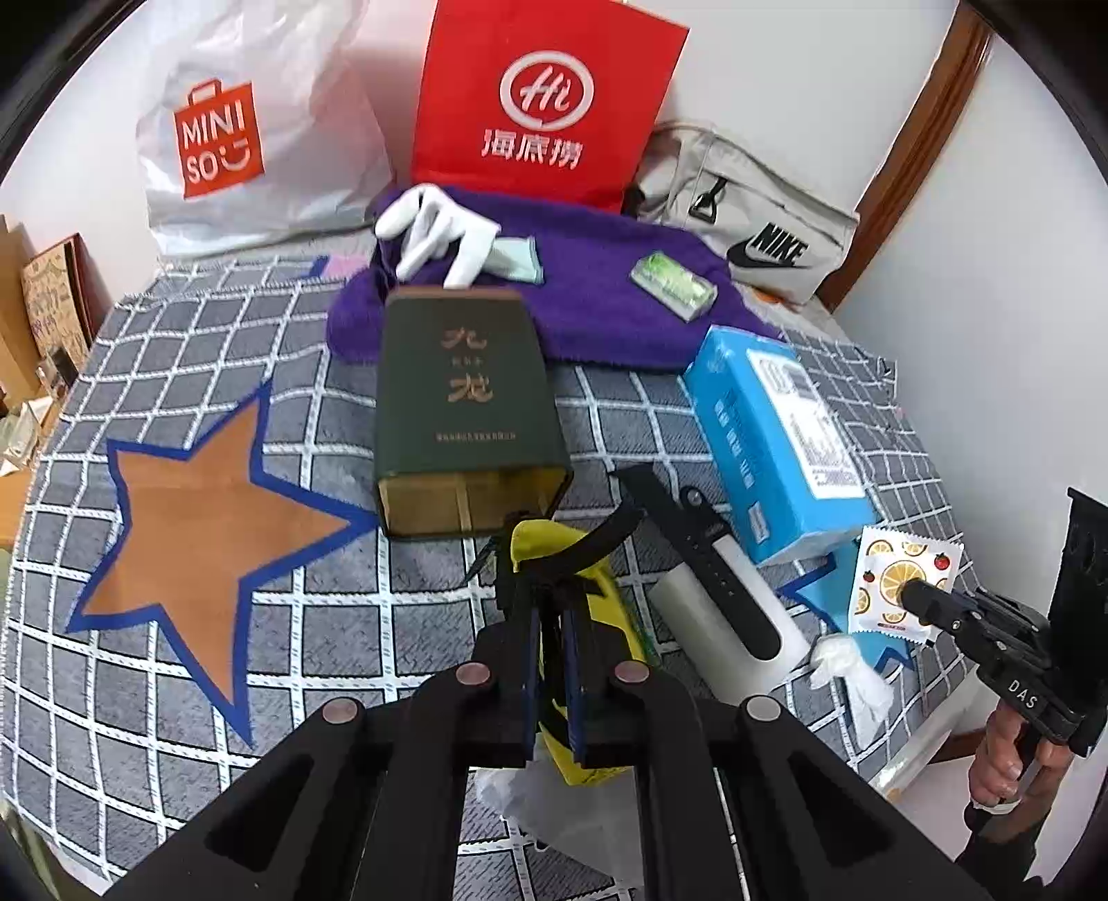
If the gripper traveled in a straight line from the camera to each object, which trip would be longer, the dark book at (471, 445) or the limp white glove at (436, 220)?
the limp white glove
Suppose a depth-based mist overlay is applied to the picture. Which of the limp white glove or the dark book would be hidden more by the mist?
the limp white glove
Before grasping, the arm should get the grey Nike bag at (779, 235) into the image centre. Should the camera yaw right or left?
right
